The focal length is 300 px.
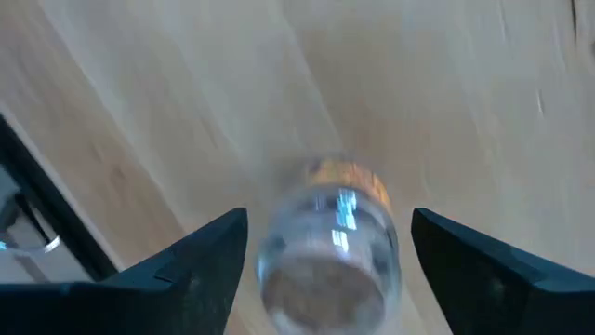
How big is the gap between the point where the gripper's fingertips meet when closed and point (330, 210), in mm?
19

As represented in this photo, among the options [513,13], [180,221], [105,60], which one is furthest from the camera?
[180,221]

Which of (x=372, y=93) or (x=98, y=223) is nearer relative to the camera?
(x=372, y=93)

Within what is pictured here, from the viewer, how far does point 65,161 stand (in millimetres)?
148

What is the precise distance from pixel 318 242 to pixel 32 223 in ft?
0.568

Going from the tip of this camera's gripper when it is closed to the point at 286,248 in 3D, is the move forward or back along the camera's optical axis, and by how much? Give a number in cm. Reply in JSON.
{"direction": "back", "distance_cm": 3.0}

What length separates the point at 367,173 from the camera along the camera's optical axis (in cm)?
12.1

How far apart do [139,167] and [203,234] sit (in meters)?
0.080

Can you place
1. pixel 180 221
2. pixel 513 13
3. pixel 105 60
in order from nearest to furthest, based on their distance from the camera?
pixel 513 13
pixel 105 60
pixel 180 221

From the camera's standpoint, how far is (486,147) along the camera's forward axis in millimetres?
112

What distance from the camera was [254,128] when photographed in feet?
0.411

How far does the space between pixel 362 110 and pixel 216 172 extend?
0.069 metres

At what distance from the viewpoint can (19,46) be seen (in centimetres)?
12.9

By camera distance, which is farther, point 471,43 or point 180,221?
point 180,221

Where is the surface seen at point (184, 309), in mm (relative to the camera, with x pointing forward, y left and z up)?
(62, 24, -29)

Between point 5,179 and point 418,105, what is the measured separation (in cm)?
20.1

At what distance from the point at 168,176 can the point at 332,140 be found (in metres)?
0.079

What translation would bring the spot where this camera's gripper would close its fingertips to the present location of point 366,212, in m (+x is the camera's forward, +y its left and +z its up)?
(-0.015, -0.009, 0.005)

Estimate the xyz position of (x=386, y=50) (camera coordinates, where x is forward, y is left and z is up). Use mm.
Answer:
(106, -30, 42)

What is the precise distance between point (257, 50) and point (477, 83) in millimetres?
80

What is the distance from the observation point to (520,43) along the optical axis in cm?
9.9

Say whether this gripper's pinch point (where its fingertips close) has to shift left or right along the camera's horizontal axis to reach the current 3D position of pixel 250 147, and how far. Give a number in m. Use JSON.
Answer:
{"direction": "left", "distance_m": 0.032}

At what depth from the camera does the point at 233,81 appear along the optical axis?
0.119 meters

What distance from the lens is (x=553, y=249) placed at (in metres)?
0.123

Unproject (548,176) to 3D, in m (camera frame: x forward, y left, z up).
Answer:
(0.113, -0.093, -0.003)

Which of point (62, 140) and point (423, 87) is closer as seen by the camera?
point (423, 87)

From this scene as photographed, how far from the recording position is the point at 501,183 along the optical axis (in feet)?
0.382
